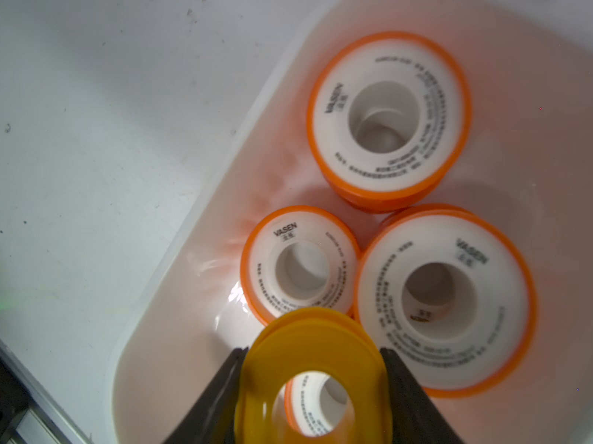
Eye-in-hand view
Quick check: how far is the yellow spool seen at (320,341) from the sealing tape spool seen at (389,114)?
107 mm
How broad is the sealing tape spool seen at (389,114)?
69 mm
